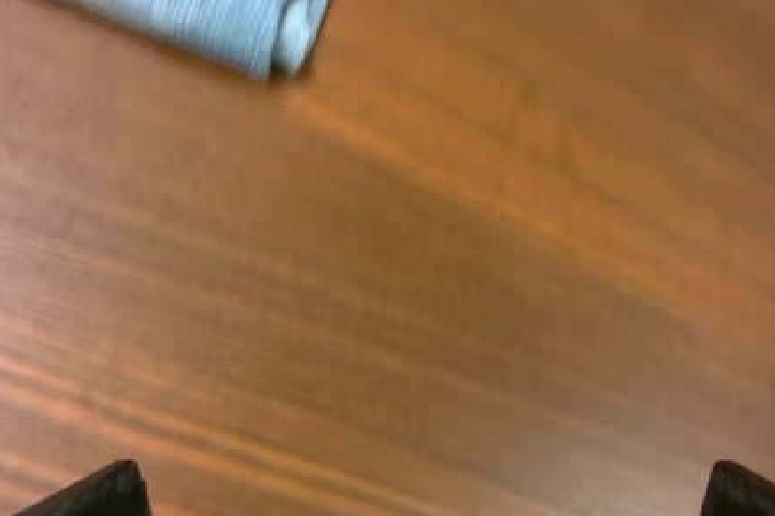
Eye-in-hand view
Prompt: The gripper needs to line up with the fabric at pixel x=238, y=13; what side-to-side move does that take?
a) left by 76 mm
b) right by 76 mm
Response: a) left by 76 mm

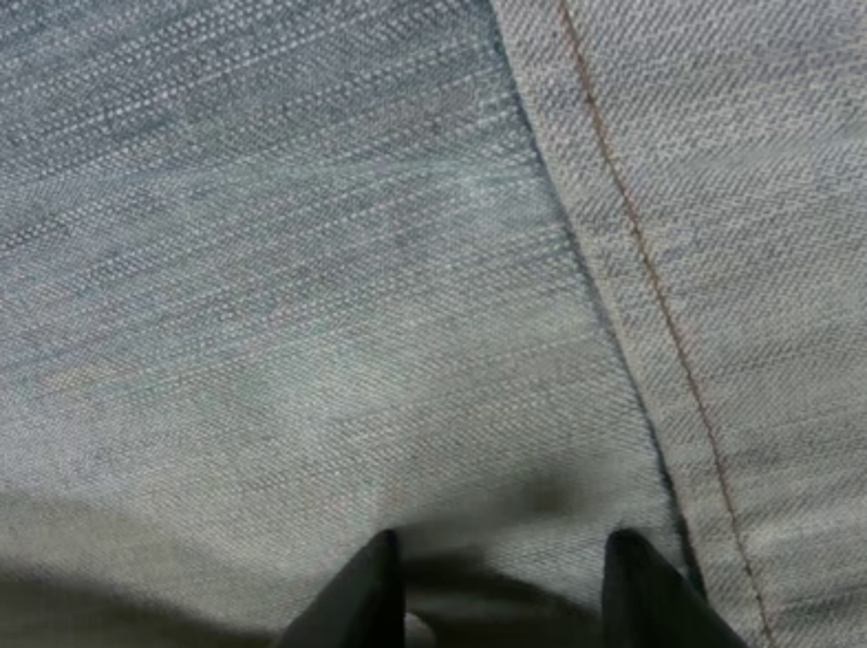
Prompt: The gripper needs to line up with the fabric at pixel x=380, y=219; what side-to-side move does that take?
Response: Left by 16 mm.

